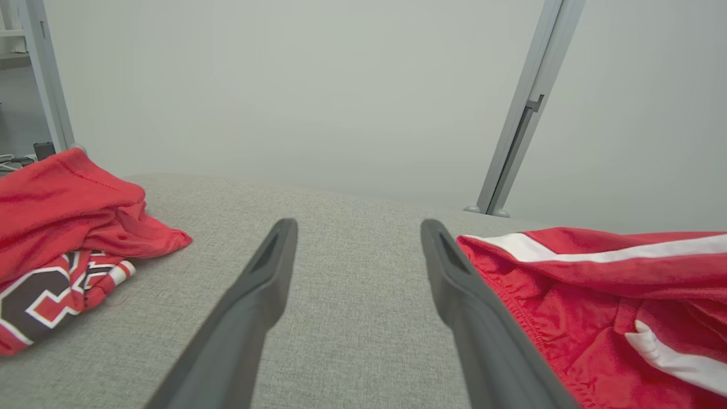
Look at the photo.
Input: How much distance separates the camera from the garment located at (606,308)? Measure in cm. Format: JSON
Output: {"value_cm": 23.3}
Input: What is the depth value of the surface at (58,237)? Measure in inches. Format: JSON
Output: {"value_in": 8.4}
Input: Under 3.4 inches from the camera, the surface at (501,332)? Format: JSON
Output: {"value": true}
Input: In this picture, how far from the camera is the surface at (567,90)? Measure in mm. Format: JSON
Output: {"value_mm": 616}
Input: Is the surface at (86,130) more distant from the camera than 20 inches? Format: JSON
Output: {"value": true}
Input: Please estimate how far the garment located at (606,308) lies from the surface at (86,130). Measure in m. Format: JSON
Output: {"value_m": 1.006}
